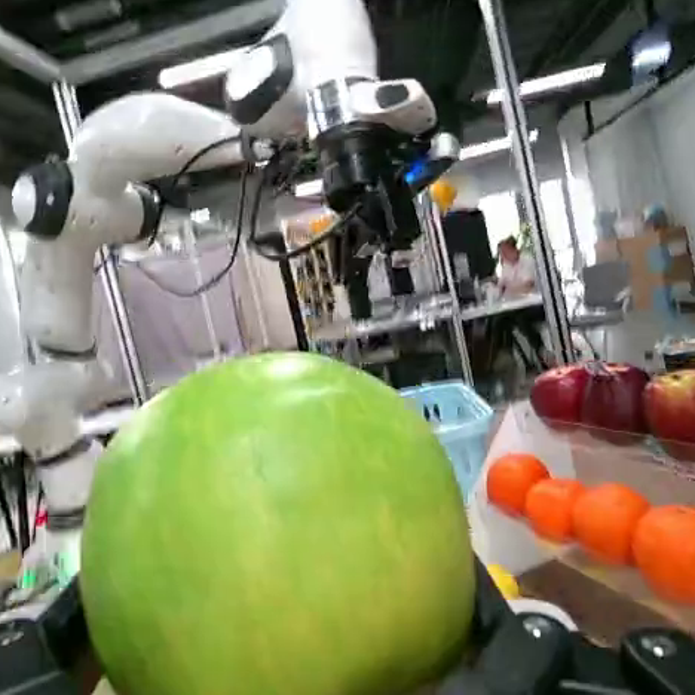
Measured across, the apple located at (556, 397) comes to 6.0 centimetres.
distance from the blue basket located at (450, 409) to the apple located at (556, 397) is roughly 42.4 centimetres
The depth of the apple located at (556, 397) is 66.4 centimetres.
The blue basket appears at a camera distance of 108.2 centimetres.
